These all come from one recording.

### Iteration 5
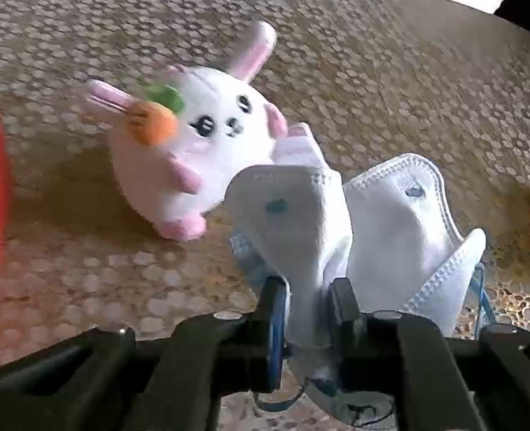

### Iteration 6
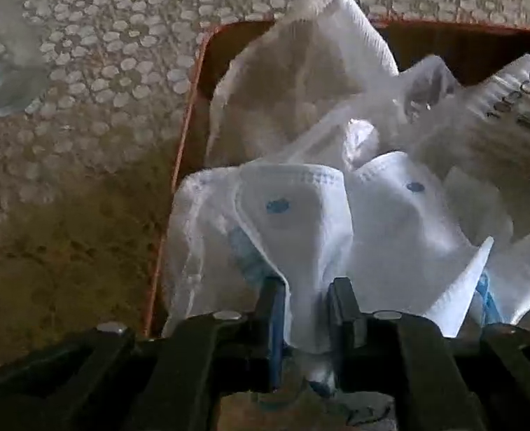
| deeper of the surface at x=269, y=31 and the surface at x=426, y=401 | the surface at x=269, y=31 |
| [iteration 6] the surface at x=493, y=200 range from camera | 17.0 centimetres |

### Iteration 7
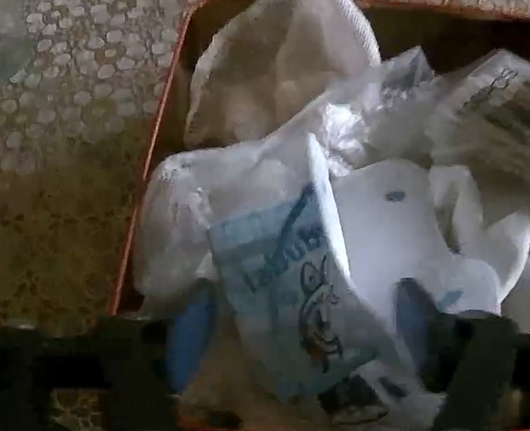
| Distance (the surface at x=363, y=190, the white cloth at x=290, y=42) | 7.9 centimetres |
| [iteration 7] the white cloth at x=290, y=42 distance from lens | 22.0 centimetres |
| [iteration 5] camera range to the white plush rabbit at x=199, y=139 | 28.8 centimetres |

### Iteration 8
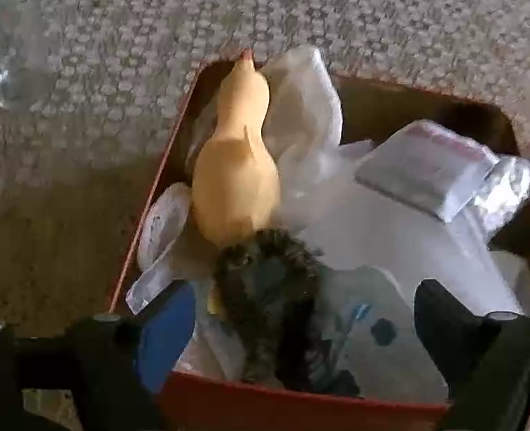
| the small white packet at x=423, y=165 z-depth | 21.9 centimetres |
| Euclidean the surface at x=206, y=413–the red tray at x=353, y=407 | 5.9 centimetres |
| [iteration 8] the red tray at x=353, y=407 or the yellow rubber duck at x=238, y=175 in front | the red tray |
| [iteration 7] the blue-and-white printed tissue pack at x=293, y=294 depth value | 14.5 centimetres |

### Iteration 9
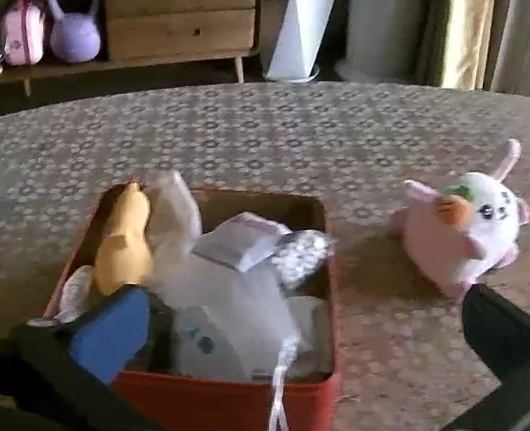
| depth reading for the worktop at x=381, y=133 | 64.6 centimetres |
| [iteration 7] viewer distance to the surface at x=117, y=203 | 24.8 centimetres |
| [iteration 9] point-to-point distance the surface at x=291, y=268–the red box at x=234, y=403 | 10.4 centimetres |
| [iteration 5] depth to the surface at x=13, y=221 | 31.5 centimetres |
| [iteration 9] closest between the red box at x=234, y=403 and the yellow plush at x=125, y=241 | the red box |
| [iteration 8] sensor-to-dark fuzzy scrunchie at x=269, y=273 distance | 21.1 centimetres |
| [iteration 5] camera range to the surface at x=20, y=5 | 48.0 centimetres |
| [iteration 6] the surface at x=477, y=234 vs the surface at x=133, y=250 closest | the surface at x=477, y=234 |
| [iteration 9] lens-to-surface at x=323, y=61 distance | 206.3 centimetres |
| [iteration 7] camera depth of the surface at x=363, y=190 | 18.5 centimetres |
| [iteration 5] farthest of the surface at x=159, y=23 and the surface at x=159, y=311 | the surface at x=159, y=23 |
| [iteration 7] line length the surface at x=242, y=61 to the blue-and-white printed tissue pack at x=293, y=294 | 12.5 centimetres |
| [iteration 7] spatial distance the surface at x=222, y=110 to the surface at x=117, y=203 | 6.9 centimetres |
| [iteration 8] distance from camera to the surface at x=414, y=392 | 18.7 centimetres |
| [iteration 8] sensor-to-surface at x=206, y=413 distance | 19.5 centimetres |
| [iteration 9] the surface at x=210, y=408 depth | 28.5 centimetres |
